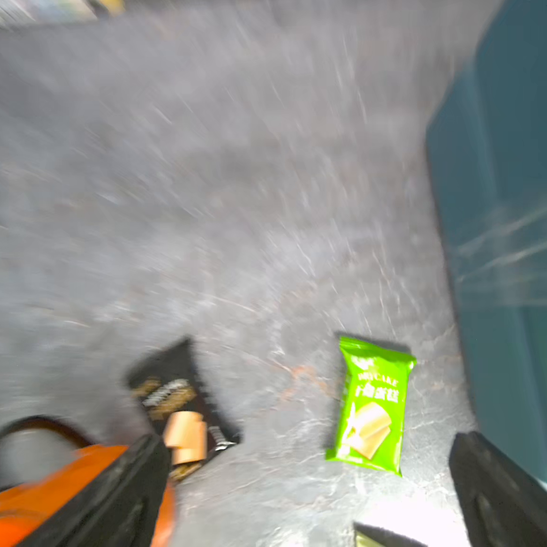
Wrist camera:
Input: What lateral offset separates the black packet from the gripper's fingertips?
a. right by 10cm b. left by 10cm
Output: b
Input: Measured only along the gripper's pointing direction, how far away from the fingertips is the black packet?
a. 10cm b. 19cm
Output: a
